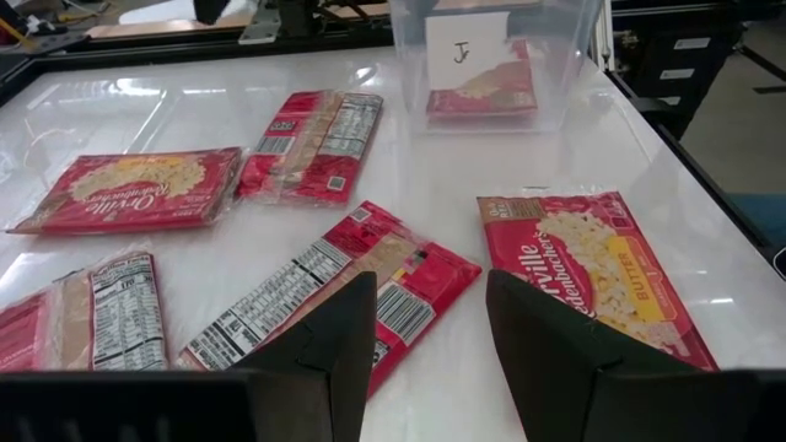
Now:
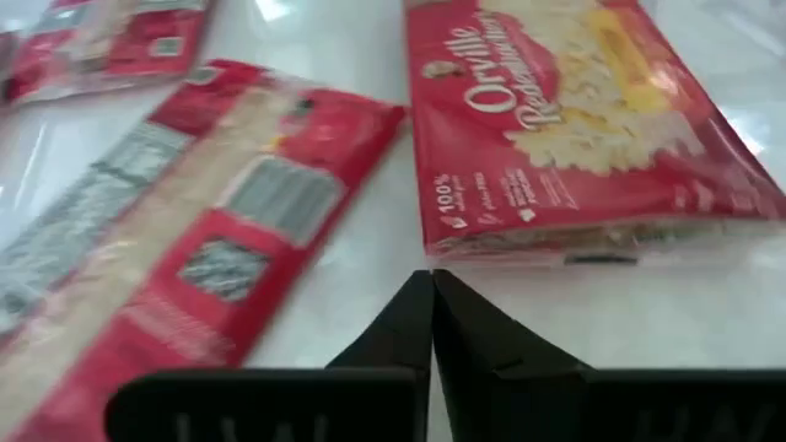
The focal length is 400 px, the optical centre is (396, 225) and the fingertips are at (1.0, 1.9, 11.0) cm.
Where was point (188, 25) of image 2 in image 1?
[349, 169]
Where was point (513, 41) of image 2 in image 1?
[562, 259]
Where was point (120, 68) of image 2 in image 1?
[307, 191]
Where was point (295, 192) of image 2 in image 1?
[408, 311]
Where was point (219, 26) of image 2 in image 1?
[366, 170]
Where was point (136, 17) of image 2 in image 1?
[319, 157]
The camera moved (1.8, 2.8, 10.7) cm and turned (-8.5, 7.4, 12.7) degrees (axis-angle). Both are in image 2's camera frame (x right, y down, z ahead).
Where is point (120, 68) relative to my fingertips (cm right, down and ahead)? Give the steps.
Same point in image 1: (307, 191)
Lens distortion: small
With the camera's turn undone = (307, 191) rotated by (8.5, -7.4, -12.7) degrees = (236, 156)
Parallax in x = 236 - 120 = 116 px
Pixels from centre = 236 - 396 = -160 px
Depth = (focal length * move right - pixels from centre * move ahead) / parallax = (400 * 1.8 - (-160) * 10.7) / 116 = (720 - (-1712)) / 116 = 2432 / 116 = 21.0 cm
Right of the camera: about -14.7 cm
Down from the camera: about -8.3 cm
From the fingertips = (right, down, depth) - fingertips = (-14.7, -8.3, 21.0) - (1.0, 1.9, 11.0) = (-15.7, -10.2, 10.0) cm
Between the fingers? no
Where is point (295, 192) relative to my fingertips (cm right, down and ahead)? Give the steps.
Same point in image 1: (408, 311)
Lens distortion: small
With the camera's turn undone = (408, 311) rotated by (8.5, -7.4, -12.7) degrees = (369, 252)
Parallax in x = 369 - 295 = 74 px
Pixels from centre = 369 - 396 = -27 px
Depth = (focal length * move right - pixels from centre * move ahead) / parallax = (400 * 1.8 - (-27) * 10.7) / 74 = (720 - (-288.9)) / 74 = 1008.9 / 74 = 13.6 cm
Right of the camera = (x - centre x) * depth / focal length = (295 - 396) * 13.6 / 400 = -3.4 cm
Down from the camera = (y - centre y) * depth / focal length = (192 - 225) * 13.6 / 400 = -1.1 cm
From the fingertips = (right, down, depth) - fingertips = (-3.4, -1.1, 13.6) - (1.0, 1.9, 11.0) = (-4.4, -3.0, 2.6) cm
Between the fingers? no
